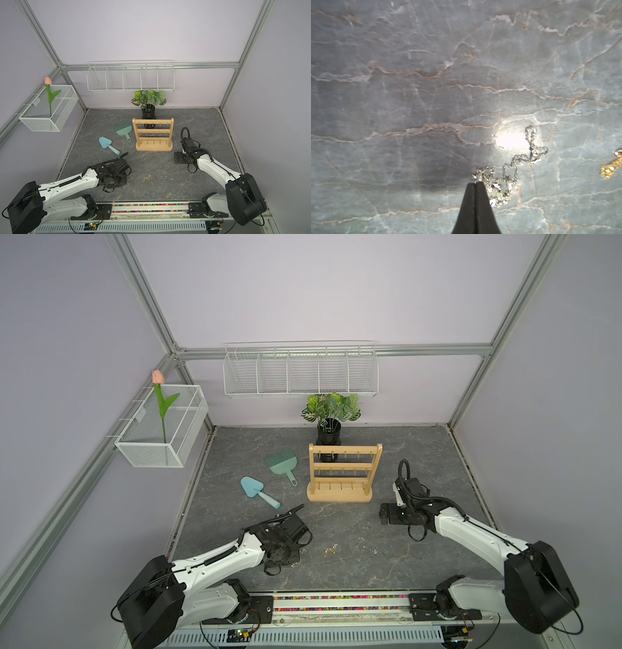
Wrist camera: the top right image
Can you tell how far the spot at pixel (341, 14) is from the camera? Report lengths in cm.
Approximately 7.6 centimetres.

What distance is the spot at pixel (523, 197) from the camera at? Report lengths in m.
Approximately 0.117 metres.

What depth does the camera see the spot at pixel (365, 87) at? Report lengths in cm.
It's 8.7 centimetres away.

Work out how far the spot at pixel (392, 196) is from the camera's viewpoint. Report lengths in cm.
The spot at pixel (392, 196) sits about 11.0 centimetres away.

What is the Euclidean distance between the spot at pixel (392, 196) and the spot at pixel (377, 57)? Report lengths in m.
Roughly 0.098 metres in a straight line.

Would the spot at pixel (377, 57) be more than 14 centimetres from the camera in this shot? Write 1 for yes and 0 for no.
0

